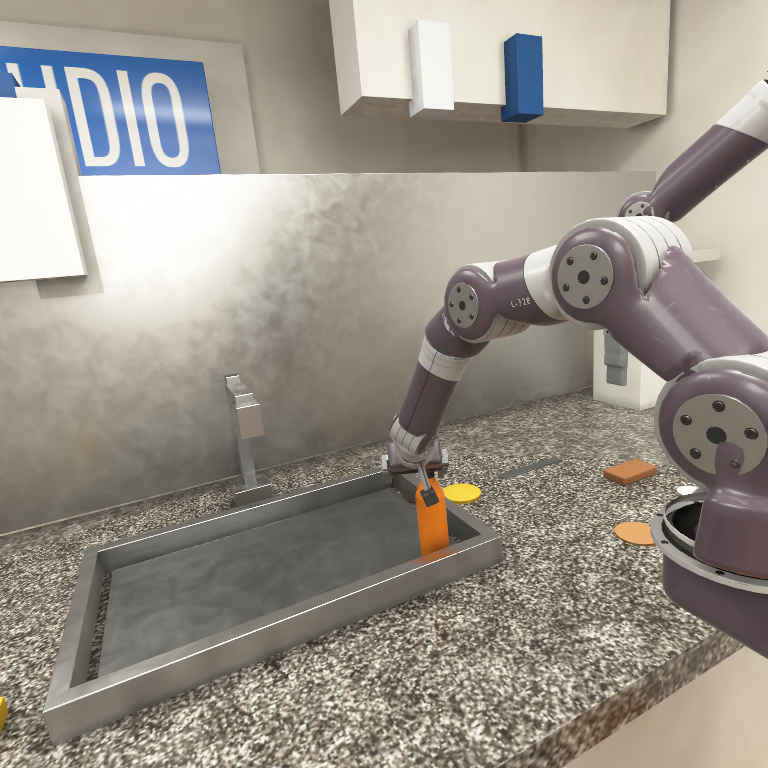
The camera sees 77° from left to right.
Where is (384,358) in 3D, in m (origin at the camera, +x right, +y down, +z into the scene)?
(0.002, -0.090, 1.697)

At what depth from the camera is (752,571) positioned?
0.337m

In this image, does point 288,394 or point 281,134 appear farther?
point 281,134

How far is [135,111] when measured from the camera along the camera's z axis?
203.5 cm

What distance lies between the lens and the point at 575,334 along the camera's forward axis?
206.9cm

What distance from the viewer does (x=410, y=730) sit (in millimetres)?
657

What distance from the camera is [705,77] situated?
202.4cm

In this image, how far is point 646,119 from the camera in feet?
7.292

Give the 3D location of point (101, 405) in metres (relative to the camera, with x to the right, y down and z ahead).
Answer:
(-0.789, 0.060, 1.344)

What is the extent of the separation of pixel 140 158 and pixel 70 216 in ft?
3.586

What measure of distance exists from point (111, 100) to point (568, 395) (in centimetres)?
229.7

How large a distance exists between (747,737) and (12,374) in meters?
1.931

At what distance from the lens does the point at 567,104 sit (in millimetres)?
1934

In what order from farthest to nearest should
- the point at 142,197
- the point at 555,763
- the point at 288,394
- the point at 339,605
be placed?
the point at 288,394 > the point at 142,197 > the point at 339,605 > the point at 555,763

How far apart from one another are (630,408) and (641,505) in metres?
0.800

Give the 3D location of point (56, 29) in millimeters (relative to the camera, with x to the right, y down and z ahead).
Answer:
(-1323, -1432, 1946)

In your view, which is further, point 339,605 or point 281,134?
point 281,134

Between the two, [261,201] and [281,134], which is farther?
[281,134]

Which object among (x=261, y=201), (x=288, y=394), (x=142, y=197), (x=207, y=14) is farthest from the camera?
(x=207, y=14)

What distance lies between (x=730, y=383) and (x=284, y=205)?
1.367 m

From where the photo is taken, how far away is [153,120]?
2068 mm

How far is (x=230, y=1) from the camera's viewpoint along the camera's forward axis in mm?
2211

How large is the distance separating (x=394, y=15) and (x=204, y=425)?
1461 millimetres
